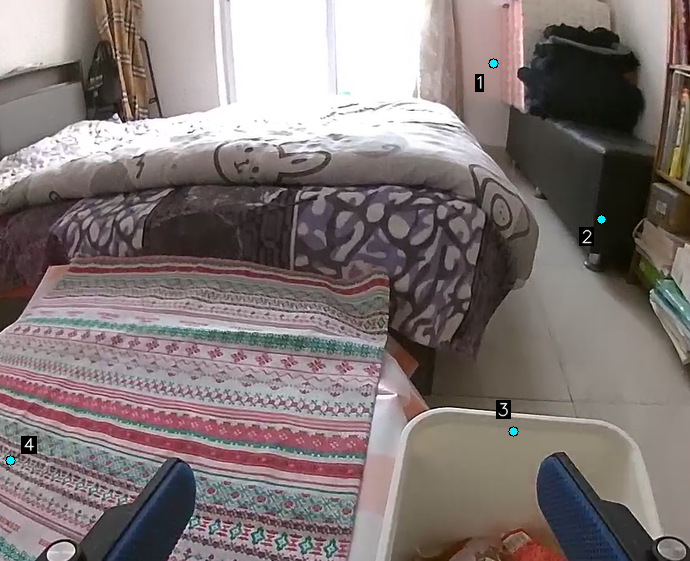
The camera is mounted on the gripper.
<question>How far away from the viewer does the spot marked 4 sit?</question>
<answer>12.2 in.</answer>
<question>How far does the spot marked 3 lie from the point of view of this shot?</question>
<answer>13.7 in.</answer>
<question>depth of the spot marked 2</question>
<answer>41.7 in.</answer>
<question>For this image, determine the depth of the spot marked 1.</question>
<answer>84.7 in.</answer>
